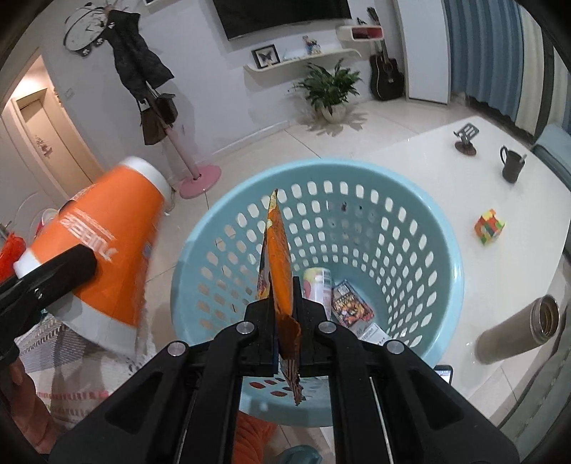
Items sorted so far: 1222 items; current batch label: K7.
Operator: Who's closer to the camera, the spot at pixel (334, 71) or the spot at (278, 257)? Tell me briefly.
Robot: The spot at (278, 257) sits closer.
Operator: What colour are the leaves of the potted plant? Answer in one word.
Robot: Green
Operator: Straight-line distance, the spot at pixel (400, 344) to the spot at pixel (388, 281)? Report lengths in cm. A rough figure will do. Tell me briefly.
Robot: That's roughly 25 centimetres.
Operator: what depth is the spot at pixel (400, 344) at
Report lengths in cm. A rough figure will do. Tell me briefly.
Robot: I'd estimate 6 centimetres.
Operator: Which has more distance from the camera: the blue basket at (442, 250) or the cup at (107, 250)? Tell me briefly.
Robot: The blue basket, by depth.
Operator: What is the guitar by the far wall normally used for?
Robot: It is used for playing music.
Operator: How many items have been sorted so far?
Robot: So far, 1222 items have been sorted.
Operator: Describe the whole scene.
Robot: A round, perforated basket holding a few small items is in the middle of a room, with dark gripper parts in front of it. An orange and white container is on the left, and a white surface with a few small objects is on the right. Behind them are a potted plant, wall shelves and a guitar.
